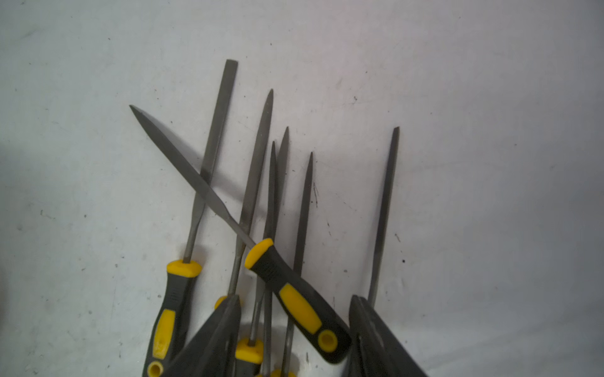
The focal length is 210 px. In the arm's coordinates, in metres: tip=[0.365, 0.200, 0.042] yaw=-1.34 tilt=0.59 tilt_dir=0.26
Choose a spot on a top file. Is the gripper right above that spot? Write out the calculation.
Top file: at (279, 277)
Spot straight below the gripper: (296, 308)
Offset right in the picture ~ -0.007 m
Offset up in the picture ~ 0.013 m
Picture right, in the arm's axes = (cos(yaw), sin(yaw)) = (cos(-1.34), sin(-1.34)) = (0.229, -0.973)
Picture up, in the arm's axes = (-sin(yaw), cos(yaw)) = (0.973, 0.229)
Move = offset right * picture right + offset up * picture up = -0.007 * (0.229, -0.973) + 0.013 * (0.973, 0.229) = (0.011, 0.010) m
New position = tip + move = (0.365, 0.200) + (0.011, 0.010) = (0.376, 0.210) m
Distance to move = sqrt(0.011**2 + 0.010**2) = 0.015 m
Lined up (within 0.02 m)? 0.015 < 0.02, so yes
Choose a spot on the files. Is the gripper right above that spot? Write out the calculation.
Files: at (304, 209)
Spot straight below the gripper: (296, 308)
Offset right in the picture ~ 0.004 m
Offset up in the picture ~ 0.043 m
Picture right, in the arm's axes = (cos(yaw), sin(yaw)) = (cos(-1.34), sin(-1.34)) = (0.229, -0.973)
Picture up, in the arm's axes = (-sin(yaw), cos(yaw)) = (0.973, 0.229)
Move = offset right * picture right + offset up * picture up = 0.004 * (0.229, -0.973) + 0.043 * (0.973, 0.229) = (0.043, 0.006) m
New position = tip + move = (0.365, 0.200) + (0.043, 0.006) = (0.408, 0.206) m
Distance to move = sqrt(0.043**2 + 0.006**2) = 0.043 m
Lined up (within 0.02 m)? 0.043 >= 0.02, so no
